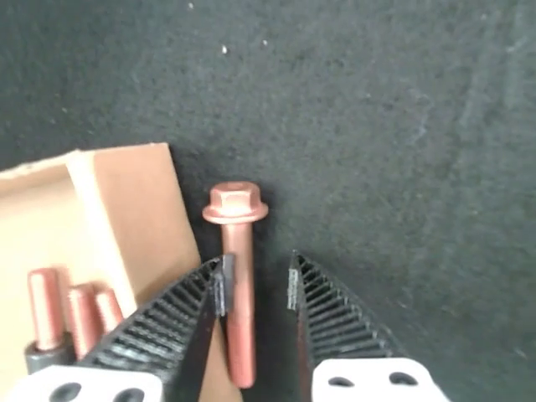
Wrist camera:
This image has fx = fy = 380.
When a scanner sweeps this picture from top to bottom, does it reach the copper bolt at (45, 301) earlier than the copper-coloured flanged bolt at (235, 207)?
Answer:
no
Explaining to a person looking back at the camera: is the copper-coloured flanged bolt at (235, 207) on their right or left relative to the copper bolt at (45, 301)?
Answer:
left
If I'm looking into the lens and want the copper bolt at (45, 301) moved next to the copper-coloured flanged bolt at (235, 207), do I move it to my left or right?
Answer:
left
